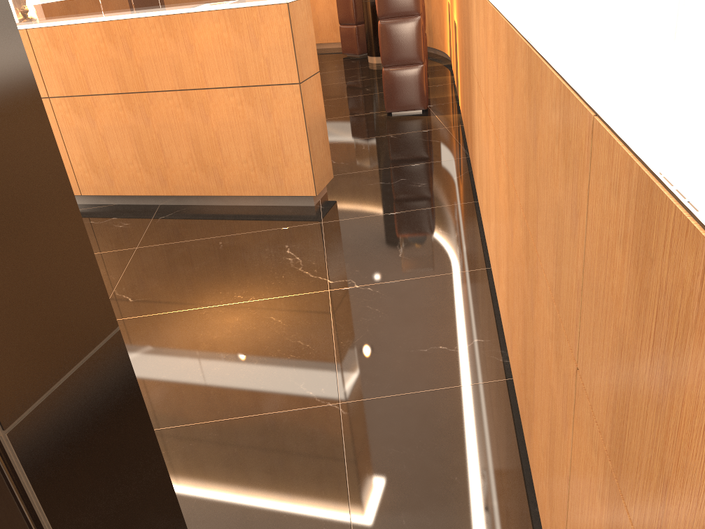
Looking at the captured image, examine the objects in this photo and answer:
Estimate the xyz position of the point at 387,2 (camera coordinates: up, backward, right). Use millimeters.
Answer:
(2692, -6376, 360)

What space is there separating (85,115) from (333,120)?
2.88m

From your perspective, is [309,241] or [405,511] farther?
[309,241]

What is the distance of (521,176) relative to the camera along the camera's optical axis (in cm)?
194

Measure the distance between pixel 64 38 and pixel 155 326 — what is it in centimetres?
259

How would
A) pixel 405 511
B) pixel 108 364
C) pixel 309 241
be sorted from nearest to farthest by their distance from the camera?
pixel 108 364 < pixel 405 511 < pixel 309 241

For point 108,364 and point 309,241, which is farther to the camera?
point 309,241

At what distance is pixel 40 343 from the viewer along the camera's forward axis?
1354 millimetres

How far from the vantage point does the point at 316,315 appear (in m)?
3.33

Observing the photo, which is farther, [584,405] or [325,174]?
[325,174]

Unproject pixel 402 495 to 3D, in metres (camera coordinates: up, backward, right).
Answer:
(-0.82, -2.19, 0.18)

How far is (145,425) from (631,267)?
53.7 inches

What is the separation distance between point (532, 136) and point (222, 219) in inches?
133

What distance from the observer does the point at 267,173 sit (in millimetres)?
4677

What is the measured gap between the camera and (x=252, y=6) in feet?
13.5

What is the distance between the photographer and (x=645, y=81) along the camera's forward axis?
78 cm

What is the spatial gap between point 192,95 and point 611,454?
13.7 ft

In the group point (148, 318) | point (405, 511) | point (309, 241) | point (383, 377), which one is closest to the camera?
point (405, 511)

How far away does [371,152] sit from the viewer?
5813 millimetres

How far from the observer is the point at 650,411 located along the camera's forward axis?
0.81 meters

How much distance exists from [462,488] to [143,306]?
88.3 inches

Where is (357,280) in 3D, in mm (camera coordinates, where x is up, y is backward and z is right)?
(-92, -3632, 29)

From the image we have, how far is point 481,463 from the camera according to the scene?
228 centimetres
